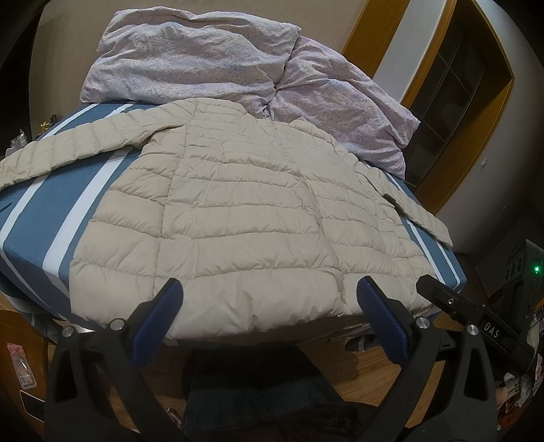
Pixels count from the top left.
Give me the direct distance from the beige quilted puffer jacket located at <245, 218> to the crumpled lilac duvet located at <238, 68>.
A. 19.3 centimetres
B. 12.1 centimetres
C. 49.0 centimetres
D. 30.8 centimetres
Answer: C.
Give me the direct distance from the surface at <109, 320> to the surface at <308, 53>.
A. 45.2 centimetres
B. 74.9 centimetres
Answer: B.
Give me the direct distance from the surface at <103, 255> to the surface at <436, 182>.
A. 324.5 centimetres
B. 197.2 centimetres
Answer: B.
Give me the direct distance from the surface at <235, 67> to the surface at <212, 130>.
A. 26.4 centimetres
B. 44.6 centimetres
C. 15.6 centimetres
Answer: A.
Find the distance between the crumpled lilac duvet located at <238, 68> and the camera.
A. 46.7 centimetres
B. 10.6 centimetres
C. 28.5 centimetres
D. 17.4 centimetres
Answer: A.
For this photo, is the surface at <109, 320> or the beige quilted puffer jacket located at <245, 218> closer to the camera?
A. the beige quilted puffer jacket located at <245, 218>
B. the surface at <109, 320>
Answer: B.
